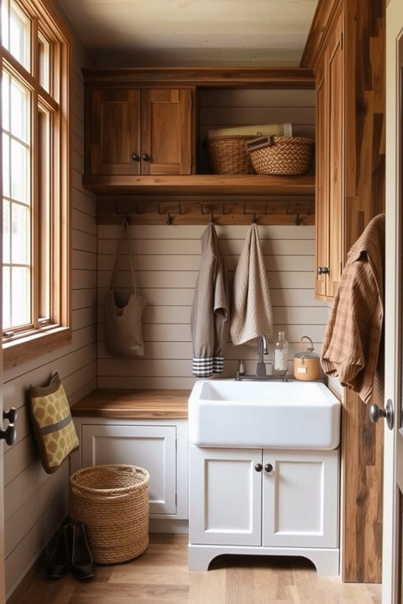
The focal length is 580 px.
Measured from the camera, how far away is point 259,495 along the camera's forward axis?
2531mm

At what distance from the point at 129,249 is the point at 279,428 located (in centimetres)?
131

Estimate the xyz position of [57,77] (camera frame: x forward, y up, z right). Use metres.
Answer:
(2.62, 1.01, -0.65)

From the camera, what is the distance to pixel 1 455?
4.88ft

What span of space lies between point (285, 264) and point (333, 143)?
0.92 meters

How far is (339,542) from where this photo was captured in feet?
8.25

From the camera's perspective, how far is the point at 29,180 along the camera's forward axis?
2420 mm

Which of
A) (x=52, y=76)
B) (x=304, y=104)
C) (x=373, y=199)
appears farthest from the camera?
(x=304, y=104)

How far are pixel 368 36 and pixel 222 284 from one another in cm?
136

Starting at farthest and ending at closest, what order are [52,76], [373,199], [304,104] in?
1. [304,104]
2. [52,76]
3. [373,199]

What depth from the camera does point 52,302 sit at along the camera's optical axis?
104 inches

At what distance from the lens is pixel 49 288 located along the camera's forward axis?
2627 mm

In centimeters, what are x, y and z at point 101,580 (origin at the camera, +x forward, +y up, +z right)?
(243, -116, -42)

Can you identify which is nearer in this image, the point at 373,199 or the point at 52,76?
the point at 373,199

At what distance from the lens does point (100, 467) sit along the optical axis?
278 cm

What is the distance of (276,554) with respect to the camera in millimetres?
2537

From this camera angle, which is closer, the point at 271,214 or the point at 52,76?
the point at 52,76

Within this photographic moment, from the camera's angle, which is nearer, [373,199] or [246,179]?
[373,199]

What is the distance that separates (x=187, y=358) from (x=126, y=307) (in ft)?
1.47

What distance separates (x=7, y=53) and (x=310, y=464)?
2019 mm

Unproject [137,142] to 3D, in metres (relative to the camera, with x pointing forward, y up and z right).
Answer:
(2.94, 0.80, -0.32)

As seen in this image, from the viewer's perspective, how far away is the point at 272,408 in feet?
8.07

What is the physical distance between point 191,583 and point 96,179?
6.30ft
